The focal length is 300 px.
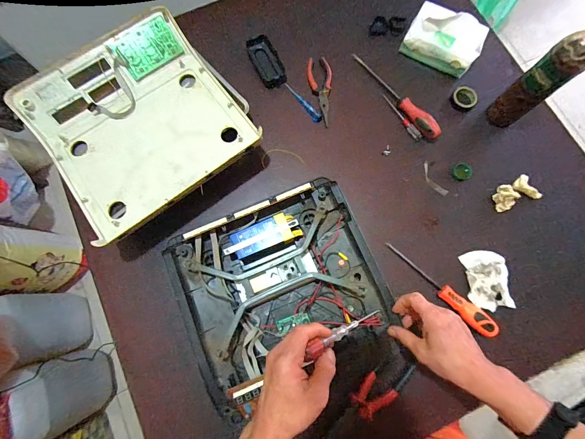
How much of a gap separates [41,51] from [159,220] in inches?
38.80

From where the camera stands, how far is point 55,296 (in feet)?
3.686

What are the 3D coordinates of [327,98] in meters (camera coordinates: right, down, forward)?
(0.072, -0.249, 0.621)

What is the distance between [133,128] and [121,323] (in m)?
0.362

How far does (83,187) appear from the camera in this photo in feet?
1.760

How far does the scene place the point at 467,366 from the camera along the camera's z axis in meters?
0.388

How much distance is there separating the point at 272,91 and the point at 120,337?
0.553 m

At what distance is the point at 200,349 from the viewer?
1.500 ft

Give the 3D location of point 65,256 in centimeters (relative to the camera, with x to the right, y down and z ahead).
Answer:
(-90.5, 14.8, 116.0)

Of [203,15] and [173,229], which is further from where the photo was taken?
[203,15]

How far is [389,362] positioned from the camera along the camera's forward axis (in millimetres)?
499

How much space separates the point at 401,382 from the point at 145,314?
457 millimetres

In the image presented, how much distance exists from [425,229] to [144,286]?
1.743 feet

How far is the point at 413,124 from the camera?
599 mm

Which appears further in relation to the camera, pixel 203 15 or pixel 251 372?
pixel 203 15

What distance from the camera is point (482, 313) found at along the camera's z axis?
1.673ft

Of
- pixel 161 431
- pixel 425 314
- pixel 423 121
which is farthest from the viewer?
pixel 423 121

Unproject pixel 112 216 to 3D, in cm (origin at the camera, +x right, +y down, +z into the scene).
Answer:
(-32.1, -0.6, 52.1)

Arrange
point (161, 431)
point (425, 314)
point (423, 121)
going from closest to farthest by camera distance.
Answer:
point (425, 314)
point (161, 431)
point (423, 121)

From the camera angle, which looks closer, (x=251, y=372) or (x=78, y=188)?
(x=251, y=372)

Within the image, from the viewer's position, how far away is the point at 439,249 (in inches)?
21.82

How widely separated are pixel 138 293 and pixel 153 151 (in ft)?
0.858

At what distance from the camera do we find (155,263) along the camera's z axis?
21.43 inches
